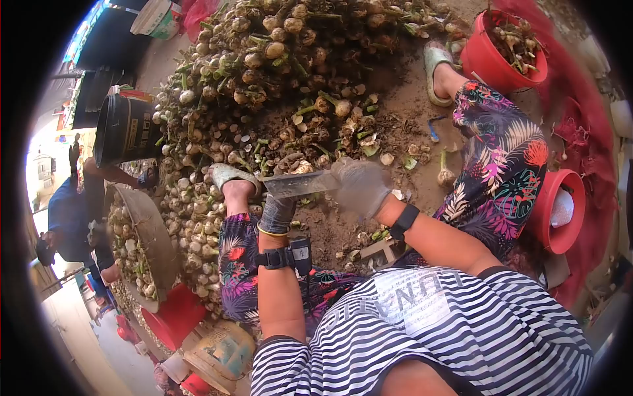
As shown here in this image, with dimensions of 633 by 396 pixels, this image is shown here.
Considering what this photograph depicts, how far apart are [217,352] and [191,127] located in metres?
1.00

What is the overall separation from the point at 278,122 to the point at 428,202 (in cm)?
57.0

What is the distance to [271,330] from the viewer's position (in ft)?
0.95

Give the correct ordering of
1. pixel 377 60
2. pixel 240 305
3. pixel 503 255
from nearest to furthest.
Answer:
pixel 503 255
pixel 240 305
pixel 377 60

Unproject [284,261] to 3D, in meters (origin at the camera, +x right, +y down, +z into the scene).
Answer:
(-0.092, 0.104, 0.348)

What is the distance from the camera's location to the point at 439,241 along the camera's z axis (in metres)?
0.29

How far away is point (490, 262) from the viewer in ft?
0.74

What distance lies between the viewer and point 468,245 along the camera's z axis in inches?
10.78

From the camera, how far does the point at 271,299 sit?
315mm

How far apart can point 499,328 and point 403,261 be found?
12.08 inches

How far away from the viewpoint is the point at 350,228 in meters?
0.67

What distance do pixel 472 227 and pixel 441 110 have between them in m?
0.44

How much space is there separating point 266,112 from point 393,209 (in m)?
0.58

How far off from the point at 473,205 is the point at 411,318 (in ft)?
0.66

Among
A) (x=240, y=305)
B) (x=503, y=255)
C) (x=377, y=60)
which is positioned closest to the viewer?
(x=503, y=255)

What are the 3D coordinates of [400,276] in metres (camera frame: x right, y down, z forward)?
(0.098, 0.109, 0.282)

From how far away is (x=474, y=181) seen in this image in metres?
0.28

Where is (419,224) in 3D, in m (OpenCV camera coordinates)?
(0.135, 0.032, 0.304)

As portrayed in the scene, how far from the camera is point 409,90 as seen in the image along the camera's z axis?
542 millimetres

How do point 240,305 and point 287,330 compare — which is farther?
point 240,305

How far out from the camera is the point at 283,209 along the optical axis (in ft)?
1.10

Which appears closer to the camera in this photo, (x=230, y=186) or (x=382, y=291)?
(x=382, y=291)

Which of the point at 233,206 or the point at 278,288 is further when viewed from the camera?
the point at 233,206
